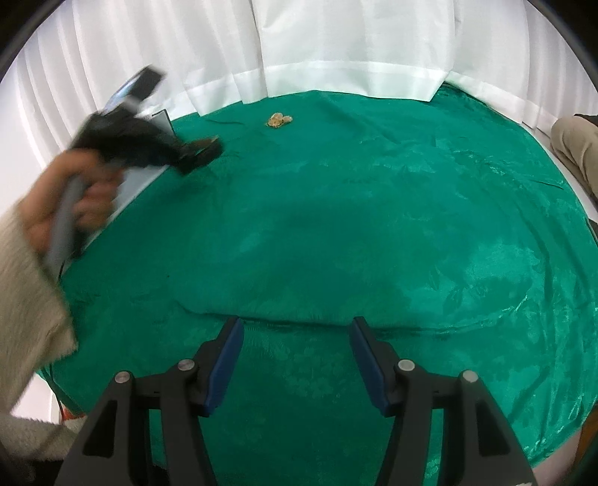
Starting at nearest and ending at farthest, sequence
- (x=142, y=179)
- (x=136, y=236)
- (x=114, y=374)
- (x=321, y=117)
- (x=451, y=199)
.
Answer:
(x=114, y=374) < (x=451, y=199) < (x=136, y=236) < (x=142, y=179) < (x=321, y=117)

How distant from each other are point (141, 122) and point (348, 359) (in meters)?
0.27

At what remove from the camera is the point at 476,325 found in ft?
0.40

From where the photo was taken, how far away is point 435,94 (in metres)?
0.41

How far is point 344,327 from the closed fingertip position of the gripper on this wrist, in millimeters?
35

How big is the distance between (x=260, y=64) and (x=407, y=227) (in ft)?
1.84

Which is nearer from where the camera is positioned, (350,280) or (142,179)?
(350,280)

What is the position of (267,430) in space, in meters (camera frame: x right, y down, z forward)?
(-0.017, 0.105, 0.111)

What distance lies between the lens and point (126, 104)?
0.444ft

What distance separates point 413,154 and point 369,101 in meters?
0.24

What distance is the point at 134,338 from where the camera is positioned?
15.7cm

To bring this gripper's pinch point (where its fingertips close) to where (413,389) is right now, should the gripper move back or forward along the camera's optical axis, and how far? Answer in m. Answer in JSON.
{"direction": "back", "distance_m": 0.069}

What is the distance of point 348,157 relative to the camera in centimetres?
25.9

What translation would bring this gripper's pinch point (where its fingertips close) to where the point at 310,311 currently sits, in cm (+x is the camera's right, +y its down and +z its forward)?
(0.9, 0.0, 2.5)

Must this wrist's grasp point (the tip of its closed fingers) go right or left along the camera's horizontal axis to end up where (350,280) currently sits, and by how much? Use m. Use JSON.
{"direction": "right", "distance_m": 0.039}

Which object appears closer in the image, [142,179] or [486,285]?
[486,285]

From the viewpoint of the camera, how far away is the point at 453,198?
0.645 feet

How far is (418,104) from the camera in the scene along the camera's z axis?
370 mm

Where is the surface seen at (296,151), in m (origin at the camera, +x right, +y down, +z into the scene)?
(0.001, -0.143, 0.286)

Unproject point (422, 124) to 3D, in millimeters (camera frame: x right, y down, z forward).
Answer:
(220, -232, 306)

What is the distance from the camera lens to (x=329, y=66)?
1.379 feet

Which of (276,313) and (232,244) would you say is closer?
(276,313)

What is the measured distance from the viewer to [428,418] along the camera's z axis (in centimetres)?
4.7

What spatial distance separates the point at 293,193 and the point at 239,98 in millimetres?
517

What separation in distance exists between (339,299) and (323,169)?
16.1 centimetres

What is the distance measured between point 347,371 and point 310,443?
52 mm

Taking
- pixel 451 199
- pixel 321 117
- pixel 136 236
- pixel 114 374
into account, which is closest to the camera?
pixel 114 374
